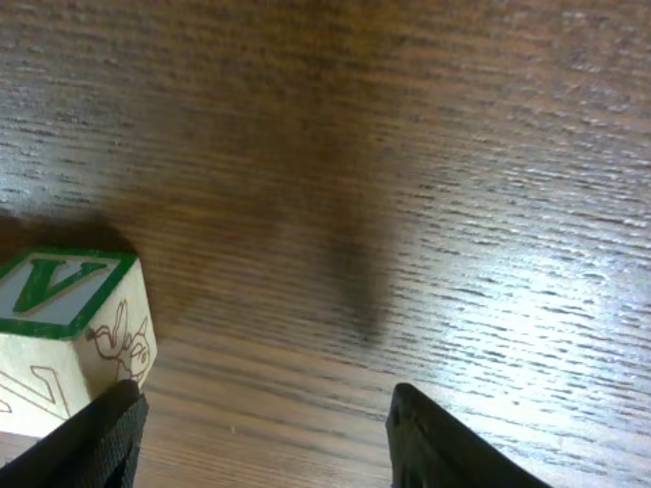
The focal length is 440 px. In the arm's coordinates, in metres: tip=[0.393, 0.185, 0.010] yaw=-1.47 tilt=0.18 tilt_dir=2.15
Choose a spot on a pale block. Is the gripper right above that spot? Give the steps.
Pale block: at (45, 334)
Spot straight below the gripper: (274, 348)
Offset right in the image ≈ -0.039 m
Offset up in the image ≈ 0.023 m
Image right, in the arm's axes = (cos(yaw), sin(yaw)) = (cos(-1.47), sin(-1.47)) = (0.101, -0.995)
Image up, in the arm's axes = (-sin(yaw), cos(yaw)) = (0.995, 0.101)
Move = offset right · image right + offset up · image up = -0.039 · (0.101, -0.995) + 0.023 · (0.995, 0.101) = (0.019, 0.041) m
Target = tip + move = (0.393, 0.185) + (0.019, 0.041) = (0.412, 0.226) m
Distance to move = √(0.019² + 0.041²) = 0.045 m
Lined up (within 0.02 m)? 0.045 ≥ 0.02, so no
